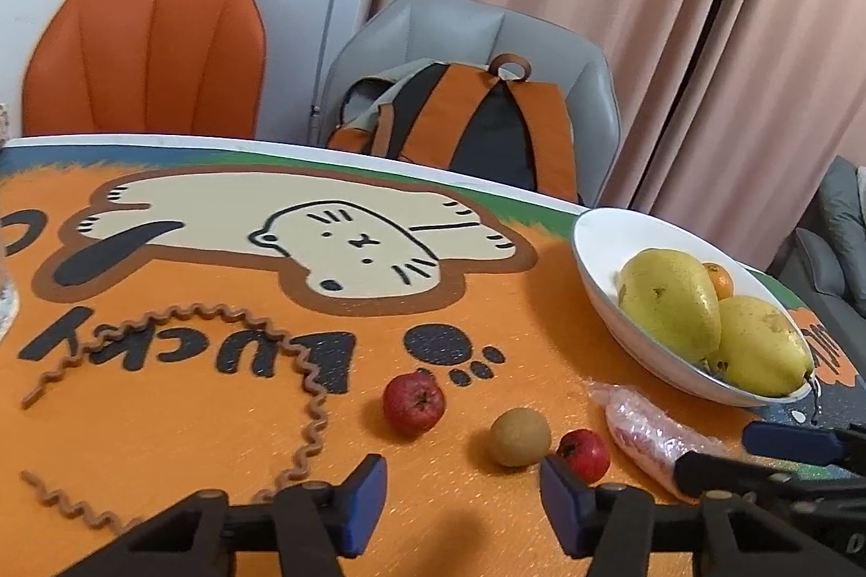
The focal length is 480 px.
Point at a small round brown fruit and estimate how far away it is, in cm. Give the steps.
Location: (519, 437)
Edges: (488, 440), (550, 434)
Apparent size = sqrt((550 - 488)^2 + (440 - 434)^2) = 62 px
Real size ≈ 2.7 cm
Distance = focal length * real size / apparent size = 480 * 2.7 / 62 = 20.9 cm
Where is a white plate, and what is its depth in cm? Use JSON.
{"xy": [606, 234], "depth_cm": 34.5}
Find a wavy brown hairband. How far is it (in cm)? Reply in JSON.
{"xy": [82, 510], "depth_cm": 13.2}
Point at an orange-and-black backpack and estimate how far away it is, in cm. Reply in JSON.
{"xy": [497, 126], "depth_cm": 63.3}
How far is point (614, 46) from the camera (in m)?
1.217
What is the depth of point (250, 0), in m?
0.652
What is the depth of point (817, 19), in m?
1.034
